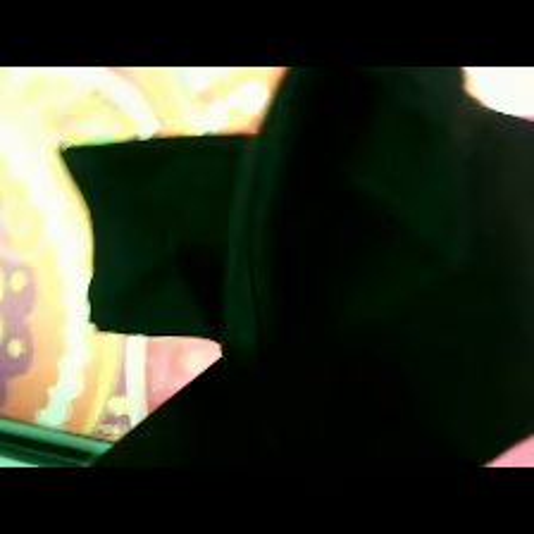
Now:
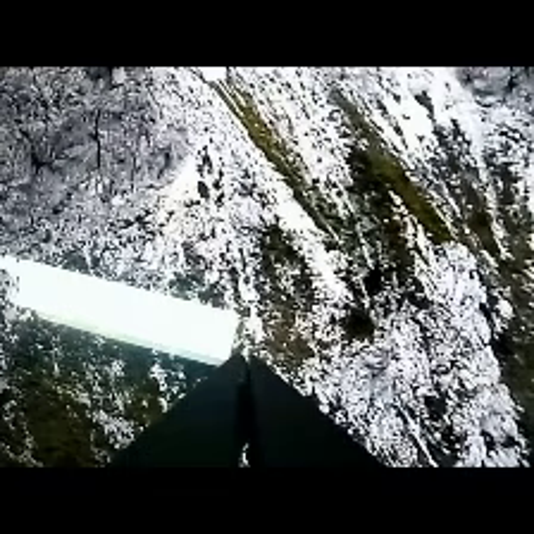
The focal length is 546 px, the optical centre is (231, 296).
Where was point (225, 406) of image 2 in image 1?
on the gripper
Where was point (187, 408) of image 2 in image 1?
on the gripper
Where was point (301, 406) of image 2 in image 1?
on the gripper
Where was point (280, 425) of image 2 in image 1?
on the gripper
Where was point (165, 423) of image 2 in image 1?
on the gripper
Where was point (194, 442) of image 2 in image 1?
on the gripper
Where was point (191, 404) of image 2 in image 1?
on the gripper
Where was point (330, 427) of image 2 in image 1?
on the gripper
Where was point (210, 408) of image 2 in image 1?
on the gripper
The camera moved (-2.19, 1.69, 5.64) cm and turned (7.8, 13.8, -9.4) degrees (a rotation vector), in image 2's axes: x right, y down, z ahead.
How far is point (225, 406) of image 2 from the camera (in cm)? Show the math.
In image 1: it moves with the camera, so can't triangulate
Estimated depth: about 12.7 cm
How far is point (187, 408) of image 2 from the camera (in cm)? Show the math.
In image 1: it moves with the camera, so can't triangulate
Estimated depth: about 12.5 cm
